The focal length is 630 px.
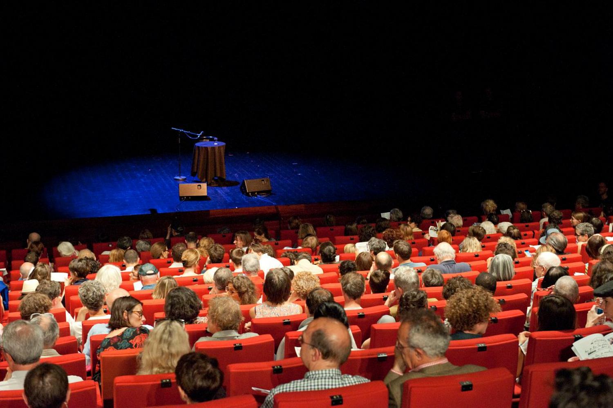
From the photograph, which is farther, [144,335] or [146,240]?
[146,240]

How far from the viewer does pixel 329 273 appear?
23.0ft

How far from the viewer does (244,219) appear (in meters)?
13.2

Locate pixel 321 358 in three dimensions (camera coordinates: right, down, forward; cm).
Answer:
(8, 79, 322)

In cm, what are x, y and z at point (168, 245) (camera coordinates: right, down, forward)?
(-235, 71, 1079)

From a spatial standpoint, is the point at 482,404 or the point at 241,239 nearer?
the point at 482,404

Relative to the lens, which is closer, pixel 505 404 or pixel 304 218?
pixel 505 404

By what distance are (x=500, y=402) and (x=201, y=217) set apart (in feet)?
33.4

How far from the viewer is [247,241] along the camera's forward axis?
9.25 metres

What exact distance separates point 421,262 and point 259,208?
6057 mm

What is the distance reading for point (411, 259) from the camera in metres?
8.21

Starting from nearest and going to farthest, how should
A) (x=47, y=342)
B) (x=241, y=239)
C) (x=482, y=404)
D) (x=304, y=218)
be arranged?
(x=482, y=404)
(x=47, y=342)
(x=241, y=239)
(x=304, y=218)

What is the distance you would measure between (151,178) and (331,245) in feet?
29.9

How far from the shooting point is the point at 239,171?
54.4ft

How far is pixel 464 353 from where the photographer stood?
3.84 meters

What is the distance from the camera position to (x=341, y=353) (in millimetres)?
3227

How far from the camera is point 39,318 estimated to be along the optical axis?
423 centimetres

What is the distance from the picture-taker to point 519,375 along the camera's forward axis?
14.0 feet

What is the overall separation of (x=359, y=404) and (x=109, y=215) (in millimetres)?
10721

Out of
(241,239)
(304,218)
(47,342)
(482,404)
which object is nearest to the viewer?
(482,404)

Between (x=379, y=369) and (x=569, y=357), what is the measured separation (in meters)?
1.27

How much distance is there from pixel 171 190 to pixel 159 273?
7017 millimetres

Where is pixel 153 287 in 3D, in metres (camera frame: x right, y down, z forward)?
(-1.64, 0.90, 6.79)
